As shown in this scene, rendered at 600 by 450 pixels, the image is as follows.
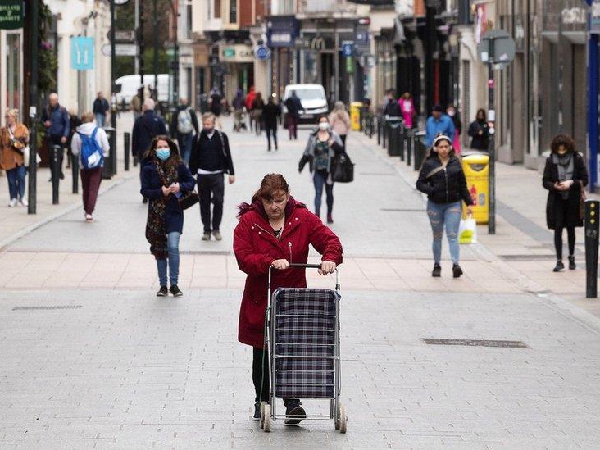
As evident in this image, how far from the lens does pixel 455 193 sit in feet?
60.5

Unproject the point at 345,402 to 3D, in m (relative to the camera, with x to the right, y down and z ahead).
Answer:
(0.30, 1.15, 10.69)

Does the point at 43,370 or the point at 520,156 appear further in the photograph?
the point at 520,156

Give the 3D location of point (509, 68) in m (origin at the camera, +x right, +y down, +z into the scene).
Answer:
(5.52, -4.13, 43.26)

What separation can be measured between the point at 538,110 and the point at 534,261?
19.3 metres

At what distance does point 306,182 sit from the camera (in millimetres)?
35095

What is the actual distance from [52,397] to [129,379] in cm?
89

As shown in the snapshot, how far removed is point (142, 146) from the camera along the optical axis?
32.0m

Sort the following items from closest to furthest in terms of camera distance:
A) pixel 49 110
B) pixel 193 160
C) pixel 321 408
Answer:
pixel 321 408 < pixel 193 160 < pixel 49 110

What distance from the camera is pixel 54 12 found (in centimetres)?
5014

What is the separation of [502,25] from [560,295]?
28.7 meters

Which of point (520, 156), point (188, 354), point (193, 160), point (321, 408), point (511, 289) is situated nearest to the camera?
point (321, 408)

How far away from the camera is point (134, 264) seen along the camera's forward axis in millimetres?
19456

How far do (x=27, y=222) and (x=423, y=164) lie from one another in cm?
816

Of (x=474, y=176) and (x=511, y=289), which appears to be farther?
(x=474, y=176)

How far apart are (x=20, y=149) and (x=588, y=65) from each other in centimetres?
1210

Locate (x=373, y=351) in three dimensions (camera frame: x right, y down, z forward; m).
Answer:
(0.58, 1.01, 13.06)

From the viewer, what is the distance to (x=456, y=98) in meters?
54.9

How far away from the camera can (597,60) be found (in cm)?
3279

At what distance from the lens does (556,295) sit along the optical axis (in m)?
17.2

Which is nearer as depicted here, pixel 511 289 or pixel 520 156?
pixel 511 289

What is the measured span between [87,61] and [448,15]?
19.4 meters

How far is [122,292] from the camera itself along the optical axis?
1683 cm
